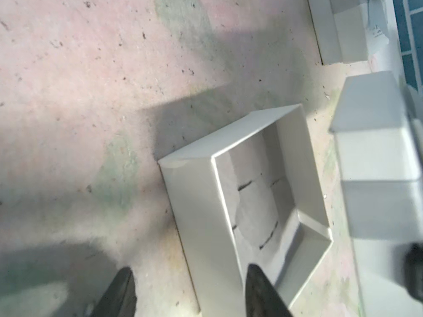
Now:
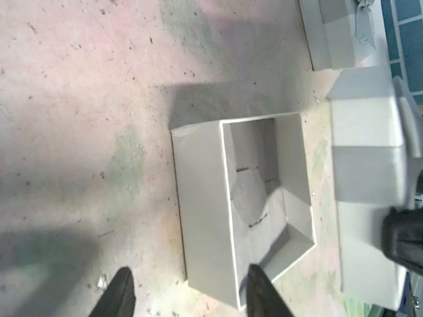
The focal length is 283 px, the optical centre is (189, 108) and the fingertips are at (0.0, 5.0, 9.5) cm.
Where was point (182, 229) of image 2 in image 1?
[182, 244]
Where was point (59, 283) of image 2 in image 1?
[40, 315]
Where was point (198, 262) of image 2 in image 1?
[201, 283]
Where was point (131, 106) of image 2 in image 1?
[122, 110]
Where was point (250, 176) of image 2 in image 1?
[254, 190]
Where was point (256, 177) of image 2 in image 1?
[261, 187]
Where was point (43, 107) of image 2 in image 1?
[18, 115]
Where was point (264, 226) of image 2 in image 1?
[276, 239]
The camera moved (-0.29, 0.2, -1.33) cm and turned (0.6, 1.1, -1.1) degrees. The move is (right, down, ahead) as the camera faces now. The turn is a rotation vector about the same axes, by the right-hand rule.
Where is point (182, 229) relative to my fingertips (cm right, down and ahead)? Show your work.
Same point in image 1: (182, 244)
Lens distortion: small
Without the rotation = (182, 244) rotated by (-0.6, -1.1, 1.1) degrees = (174, 248)
Disparity in y = 248 - 229 = 19 px
Pixels from centre = 248 - 108 = 140 px
Depth = (focal length * move down - pixels from centre * move ahead) / disparity = (283 * 0.2 - 140 * (-1.33)) / 19 = (56.6 - (-186.2)) / 19 = 242.8 / 19 = 12.8 cm
Right of the camera ~ -0.3 cm
Down from the camera ~ 5.1 cm
From the fingertips = (right, down, depth) - fingertips = (-0.3, 5.1, 12.8) - (0.0, 5.0, 9.5) = (-0.3, 0.1, 3.3) cm
Between the fingers? no
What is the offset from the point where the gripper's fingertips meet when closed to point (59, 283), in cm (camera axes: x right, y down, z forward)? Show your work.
Same point in image 1: (40, 315)
Lens distortion: small
Without the rotation = (40, 315) rotated by (-0.6, -1.1, 1.1) degrees = (28, 319)
Disparity in y = 319 - 283 = 36 px
Pixels from centre = 319 - 108 = 211 px
Depth = (focal length * move down - pixels from centre * move ahead) / disparity = (283 * 0.2 - 211 * (-1.33)) / 36 = (56.6 - (-280.63)) / 36 = 337.23 / 36 = 9.4 cm
Right of the camera ~ -4.3 cm
Down from the camera ~ 5.4 cm
From the fingertips = (right, down, depth) - fingertips = (-4.3, 5.4, 9.4) - (0.0, 5.0, 9.5) = (-4.3, 0.4, -0.1) cm
Between the fingers? maybe
